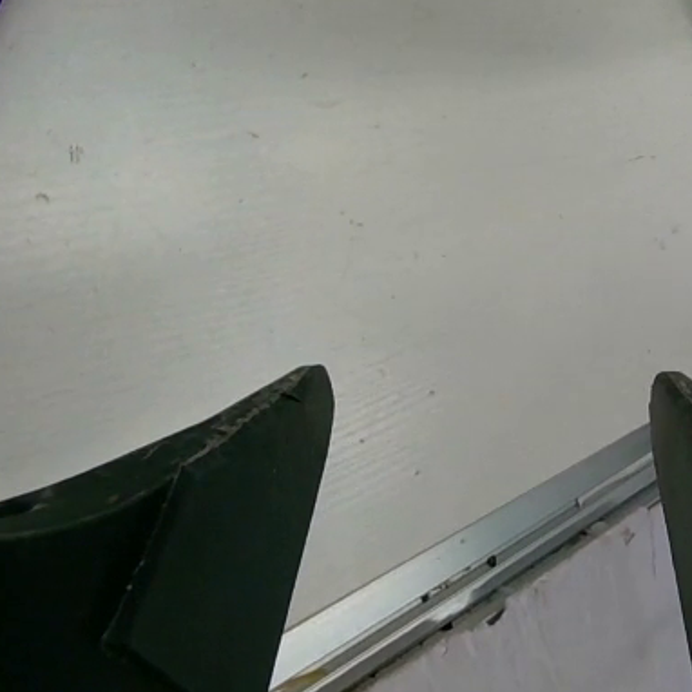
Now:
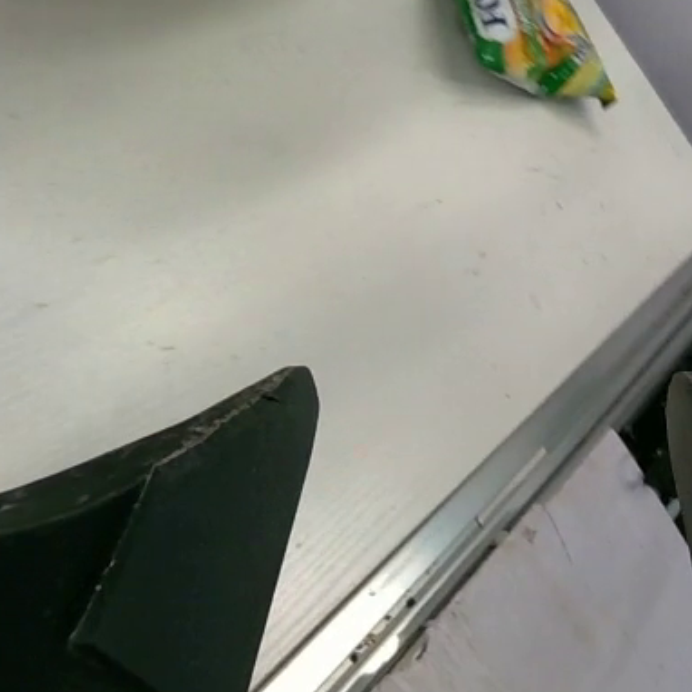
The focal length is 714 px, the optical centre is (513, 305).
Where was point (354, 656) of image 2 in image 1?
[425, 597]
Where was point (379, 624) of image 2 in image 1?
[458, 573]
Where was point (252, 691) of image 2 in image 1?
[331, 602]
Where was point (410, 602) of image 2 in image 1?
[491, 561]
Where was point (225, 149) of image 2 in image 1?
[471, 27]
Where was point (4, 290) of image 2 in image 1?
[222, 106]
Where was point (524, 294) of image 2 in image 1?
out of view
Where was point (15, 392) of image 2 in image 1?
[203, 219]
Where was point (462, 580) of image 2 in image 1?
[551, 558]
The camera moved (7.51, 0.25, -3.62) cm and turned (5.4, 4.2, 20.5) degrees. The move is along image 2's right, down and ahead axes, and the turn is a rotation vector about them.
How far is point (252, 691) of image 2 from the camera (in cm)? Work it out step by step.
In image 1: (331, 602)
Lens distortion: small
Corrected for the turn = (331, 602) rotated by (-5.4, -4.2, -20.5) degrees = (402, 747)
Shift in x = 402 - 252 = 150 px
Pixels from centre = 402 - 513 = -111 px
Depth = (focal length * move right - pixels from centre * move ahead) / shift = (714 * 7.51 - (-111) * (-3.62)) / 150 = (5362.14 - 401.82) / 150 = 4960.32 / 150 = 33.1 cm
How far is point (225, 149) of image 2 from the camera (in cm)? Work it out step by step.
In image 1: (471, 27)
Lens distortion: small
Corrected for the turn = (471, 27) rotated by (-5.4, -4.2, -20.5) degrees = (340, 138)
Shift in x = 340 - 225 = 115 px
Pixels from centre = 340 - 513 = -173 px
Depth = (focal length * move right - pixels from centre * move ahead) / shift = (714 * 7.51 - (-173) * (-3.62)) / 115 = (5362.14 - 626.26) / 115 = 4735.88 / 115 = 41.2 cm
